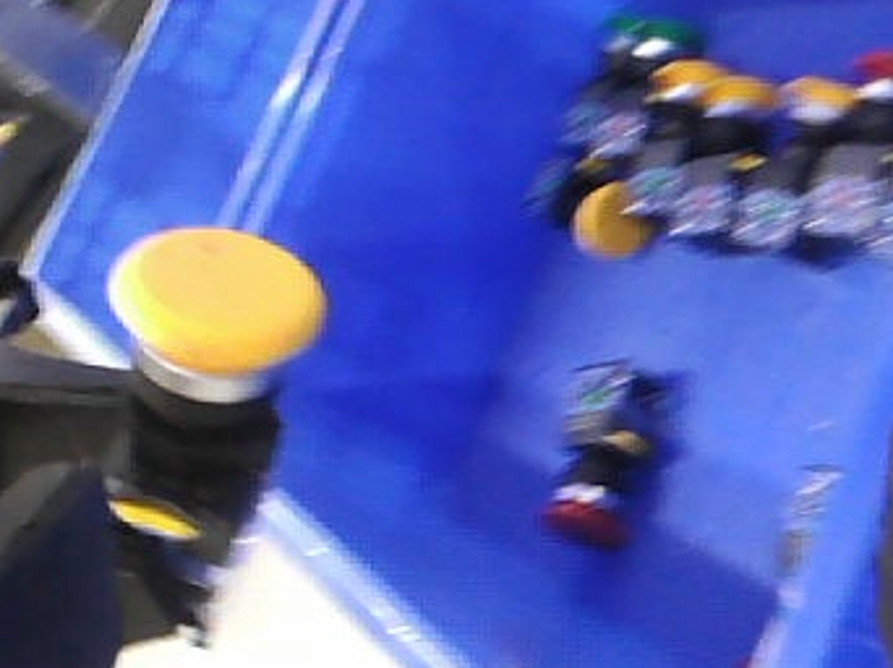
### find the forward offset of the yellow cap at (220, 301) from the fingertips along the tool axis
roughly 12.5 cm

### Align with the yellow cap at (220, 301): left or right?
left

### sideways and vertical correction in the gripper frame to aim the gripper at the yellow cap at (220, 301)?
5.0 cm to the left, 3.5 cm down

